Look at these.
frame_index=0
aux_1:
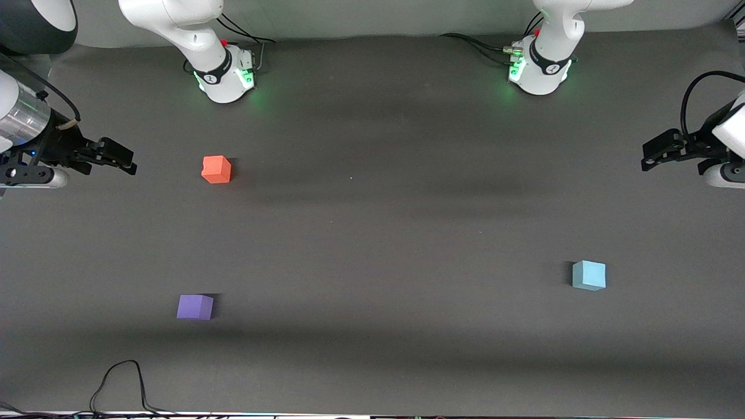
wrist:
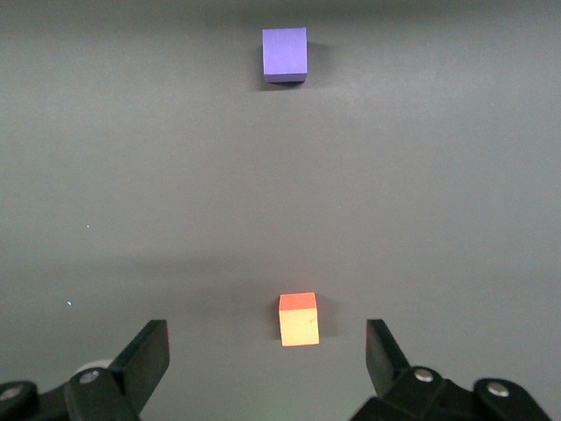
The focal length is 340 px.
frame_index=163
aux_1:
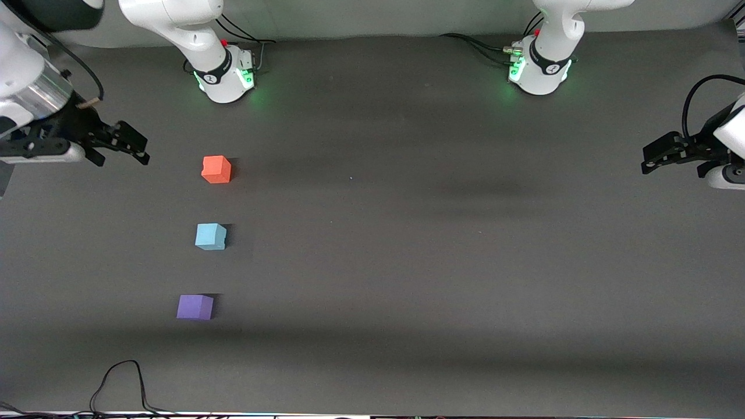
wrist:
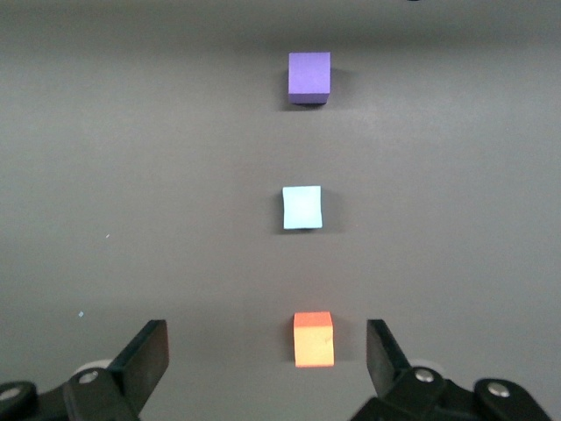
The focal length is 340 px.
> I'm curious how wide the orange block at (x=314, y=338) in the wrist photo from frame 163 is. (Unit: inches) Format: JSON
{"answer_in": 2.4}
